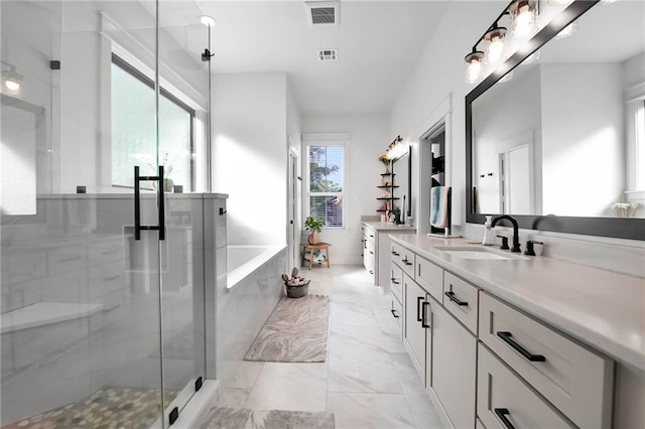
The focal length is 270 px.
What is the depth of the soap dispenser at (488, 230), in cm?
165.8
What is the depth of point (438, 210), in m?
2.40
